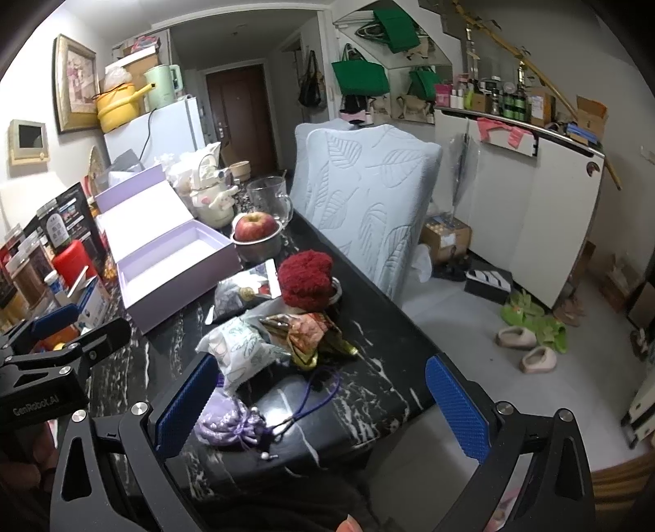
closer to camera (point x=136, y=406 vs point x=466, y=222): point x=136, y=406
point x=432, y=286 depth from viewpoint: 4.7 feet
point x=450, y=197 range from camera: 5.0 feet
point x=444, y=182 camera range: 5.0 feet
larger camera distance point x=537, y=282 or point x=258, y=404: point x=537, y=282
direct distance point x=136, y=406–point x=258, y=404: 0.7 feet
